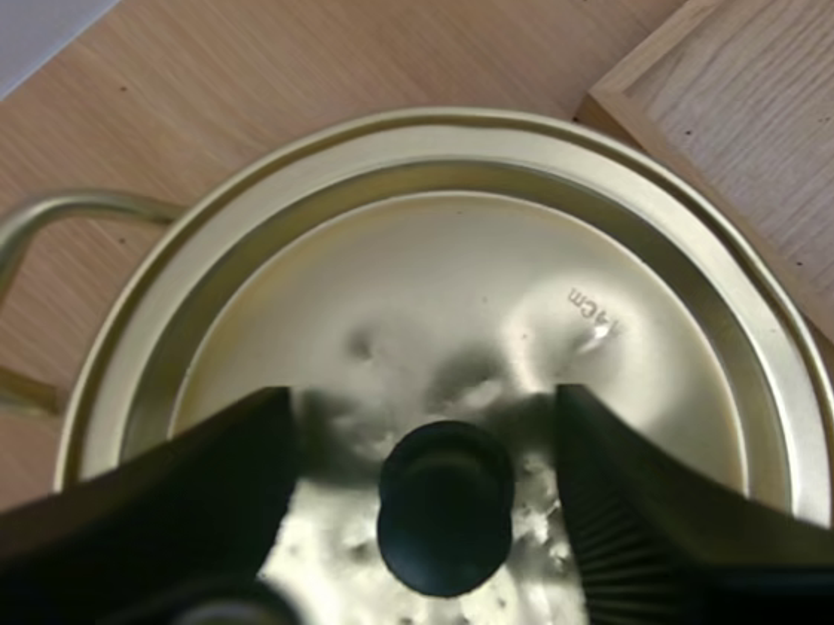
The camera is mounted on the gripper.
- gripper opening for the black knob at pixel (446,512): 24 millimetres
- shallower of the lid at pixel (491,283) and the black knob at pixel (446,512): The black knob
